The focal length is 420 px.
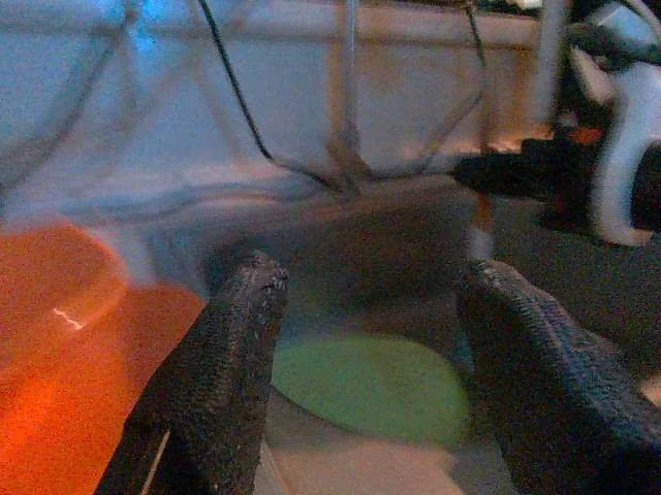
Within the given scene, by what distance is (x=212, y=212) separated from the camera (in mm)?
499

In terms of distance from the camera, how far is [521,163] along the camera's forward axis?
22.3cm

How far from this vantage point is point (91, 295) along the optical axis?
19.9 centimetres

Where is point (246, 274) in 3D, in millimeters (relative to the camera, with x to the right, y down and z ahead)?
(-18, 5, 87)

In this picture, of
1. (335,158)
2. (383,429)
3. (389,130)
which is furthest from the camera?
(389,130)

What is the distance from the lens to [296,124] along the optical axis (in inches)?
20.99

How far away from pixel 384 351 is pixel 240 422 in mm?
460

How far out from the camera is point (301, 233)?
0.486 meters

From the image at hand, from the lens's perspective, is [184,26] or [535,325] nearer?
[535,325]

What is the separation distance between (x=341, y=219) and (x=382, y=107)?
0.639 feet

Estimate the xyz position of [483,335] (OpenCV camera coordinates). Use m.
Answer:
(0.032, 0.018, 0.088)

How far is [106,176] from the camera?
1.497ft

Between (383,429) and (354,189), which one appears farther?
(354,189)

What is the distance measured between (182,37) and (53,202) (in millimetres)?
220

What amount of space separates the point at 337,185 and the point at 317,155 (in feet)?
0.177

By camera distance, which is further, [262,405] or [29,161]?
[29,161]

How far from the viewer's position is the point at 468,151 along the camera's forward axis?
0.694 meters

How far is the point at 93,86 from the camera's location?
0.413 metres

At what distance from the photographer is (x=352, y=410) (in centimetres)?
41.5

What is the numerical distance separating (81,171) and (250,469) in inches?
18.26

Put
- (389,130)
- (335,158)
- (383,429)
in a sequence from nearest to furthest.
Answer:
1. (383,429)
2. (335,158)
3. (389,130)

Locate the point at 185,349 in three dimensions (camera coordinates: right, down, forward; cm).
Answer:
(-2.5, 1.6, 7.0)

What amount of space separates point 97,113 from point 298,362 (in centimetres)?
34.2
